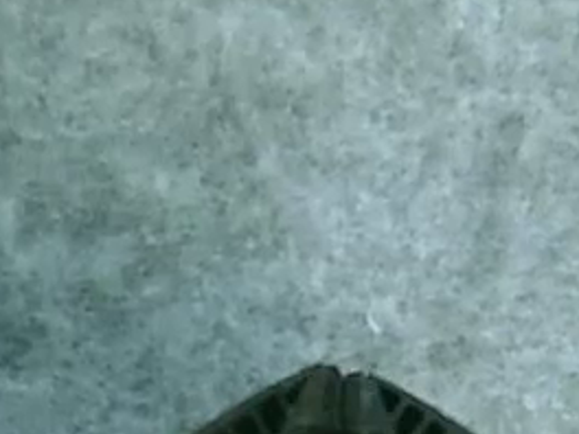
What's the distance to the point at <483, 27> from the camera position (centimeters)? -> 14.0
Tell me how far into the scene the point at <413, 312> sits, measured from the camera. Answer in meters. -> 0.137
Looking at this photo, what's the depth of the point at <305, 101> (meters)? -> 0.139
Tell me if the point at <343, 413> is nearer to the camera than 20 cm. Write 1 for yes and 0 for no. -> 1
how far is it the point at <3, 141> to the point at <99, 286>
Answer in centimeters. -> 2.3
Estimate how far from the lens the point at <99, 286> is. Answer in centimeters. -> 13.7
